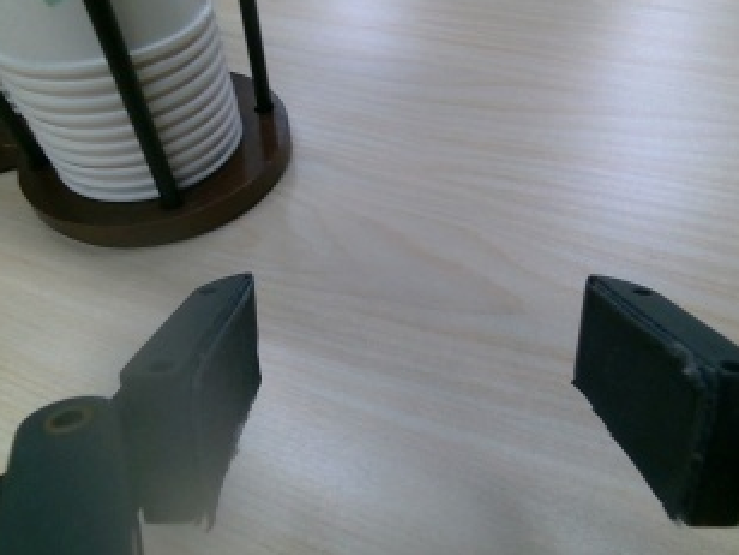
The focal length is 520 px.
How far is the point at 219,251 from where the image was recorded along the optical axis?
0.19 m

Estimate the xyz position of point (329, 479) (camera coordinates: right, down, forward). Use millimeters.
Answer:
(-10, 52, 134)

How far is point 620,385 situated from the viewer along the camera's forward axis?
0.285 ft

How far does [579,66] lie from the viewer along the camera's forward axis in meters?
0.26

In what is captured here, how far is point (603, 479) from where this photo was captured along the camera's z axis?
13.1 centimetres

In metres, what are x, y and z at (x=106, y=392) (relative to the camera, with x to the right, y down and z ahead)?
(-0.076, 0.033, 0.151)

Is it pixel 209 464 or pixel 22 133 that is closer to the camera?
pixel 209 464

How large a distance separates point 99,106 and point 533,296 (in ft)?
0.48

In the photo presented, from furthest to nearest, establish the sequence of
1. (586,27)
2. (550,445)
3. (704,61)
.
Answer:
(586,27), (704,61), (550,445)

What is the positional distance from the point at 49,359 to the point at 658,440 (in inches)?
6.42

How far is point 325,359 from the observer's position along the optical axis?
0.514ft

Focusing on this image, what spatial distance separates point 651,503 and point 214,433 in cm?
11.0

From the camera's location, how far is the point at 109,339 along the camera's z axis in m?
0.16

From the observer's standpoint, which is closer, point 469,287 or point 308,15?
point 469,287

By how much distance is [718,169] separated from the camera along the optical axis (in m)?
0.21

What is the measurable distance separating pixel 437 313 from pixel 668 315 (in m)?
0.09

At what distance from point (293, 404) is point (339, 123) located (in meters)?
0.14

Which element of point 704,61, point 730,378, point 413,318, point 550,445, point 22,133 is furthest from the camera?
point 704,61

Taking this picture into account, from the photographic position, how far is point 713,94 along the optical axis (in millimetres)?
241

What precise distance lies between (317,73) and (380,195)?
0.10m

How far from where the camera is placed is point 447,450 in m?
0.14

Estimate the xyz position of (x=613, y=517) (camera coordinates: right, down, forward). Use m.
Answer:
(0.059, 0.058, 0.125)

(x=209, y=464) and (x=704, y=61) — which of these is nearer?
(x=209, y=464)
